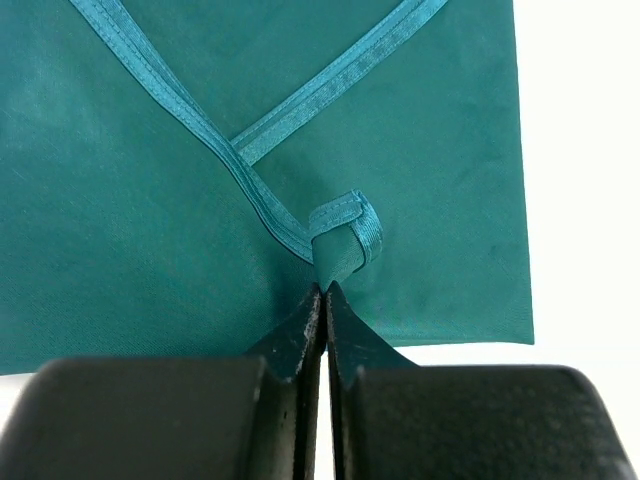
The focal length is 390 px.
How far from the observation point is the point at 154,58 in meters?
0.174

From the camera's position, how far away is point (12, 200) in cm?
15.3

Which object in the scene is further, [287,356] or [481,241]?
[481,241]

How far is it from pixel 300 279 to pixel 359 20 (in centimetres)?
14.0

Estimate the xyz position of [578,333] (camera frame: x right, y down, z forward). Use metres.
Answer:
(0.144, 0.052, 0.221)

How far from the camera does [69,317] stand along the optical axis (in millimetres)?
153

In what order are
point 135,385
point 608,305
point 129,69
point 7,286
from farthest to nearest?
point 608,305
point 129,69
point 7,286
point 135,385

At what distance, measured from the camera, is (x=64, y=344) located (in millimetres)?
151

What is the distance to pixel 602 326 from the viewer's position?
0.227 meters

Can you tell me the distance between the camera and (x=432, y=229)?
0.202 metres

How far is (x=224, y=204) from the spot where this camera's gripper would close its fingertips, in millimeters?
62

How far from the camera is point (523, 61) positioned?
0.233 metres

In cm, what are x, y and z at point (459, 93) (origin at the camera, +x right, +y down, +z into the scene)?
(7.5, -8.3, 21.8)

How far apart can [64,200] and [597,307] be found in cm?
28.1

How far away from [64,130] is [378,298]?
156mm

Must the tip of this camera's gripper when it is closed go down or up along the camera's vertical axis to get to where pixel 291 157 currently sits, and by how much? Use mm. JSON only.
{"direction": "up", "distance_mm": 59}

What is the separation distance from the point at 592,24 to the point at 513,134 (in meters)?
0.108

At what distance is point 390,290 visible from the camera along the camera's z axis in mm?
192

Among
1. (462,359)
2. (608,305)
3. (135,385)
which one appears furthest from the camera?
(608,305)

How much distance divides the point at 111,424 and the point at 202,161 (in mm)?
156

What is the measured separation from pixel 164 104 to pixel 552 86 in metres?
0.223

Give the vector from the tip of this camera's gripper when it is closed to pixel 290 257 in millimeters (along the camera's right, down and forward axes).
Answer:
(-14, -11, 30)

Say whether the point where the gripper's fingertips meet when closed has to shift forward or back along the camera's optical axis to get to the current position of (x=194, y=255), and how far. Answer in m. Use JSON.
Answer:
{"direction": "forward", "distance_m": 0.020}

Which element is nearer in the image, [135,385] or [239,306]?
[135,385]

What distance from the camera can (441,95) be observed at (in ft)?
0.705

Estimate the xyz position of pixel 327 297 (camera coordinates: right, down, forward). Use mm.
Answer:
(1, 18, 130)

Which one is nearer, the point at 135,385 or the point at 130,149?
the point at 135,385
